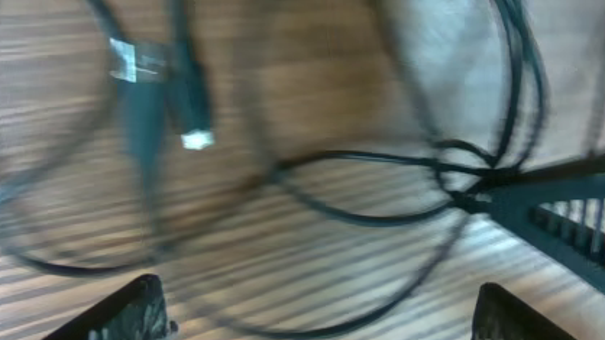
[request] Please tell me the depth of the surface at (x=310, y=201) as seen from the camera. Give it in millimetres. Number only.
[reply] 204
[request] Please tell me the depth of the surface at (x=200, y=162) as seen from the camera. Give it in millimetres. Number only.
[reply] 180
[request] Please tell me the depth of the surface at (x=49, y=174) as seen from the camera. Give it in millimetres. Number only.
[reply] 161
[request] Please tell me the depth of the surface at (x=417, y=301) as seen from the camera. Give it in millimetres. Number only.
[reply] 246
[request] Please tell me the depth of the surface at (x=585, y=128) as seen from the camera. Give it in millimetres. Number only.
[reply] 263
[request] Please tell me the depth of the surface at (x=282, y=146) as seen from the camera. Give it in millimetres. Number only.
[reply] 191
